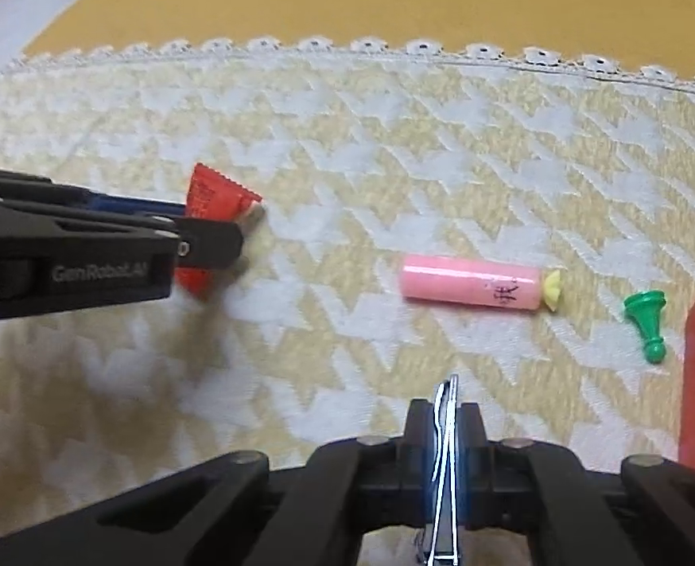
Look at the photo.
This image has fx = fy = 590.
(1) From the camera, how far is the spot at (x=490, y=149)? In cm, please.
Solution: 27.4 centimetres or so.
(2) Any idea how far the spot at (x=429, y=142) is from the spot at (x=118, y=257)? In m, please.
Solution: About 0.180 metres apart.
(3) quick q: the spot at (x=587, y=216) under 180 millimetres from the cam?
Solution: No
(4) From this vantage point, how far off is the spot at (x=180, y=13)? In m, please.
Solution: Maybe 0.415 metres.
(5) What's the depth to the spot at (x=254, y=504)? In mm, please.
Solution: About 84 millimetres.
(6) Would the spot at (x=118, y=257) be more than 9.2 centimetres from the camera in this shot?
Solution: Yes
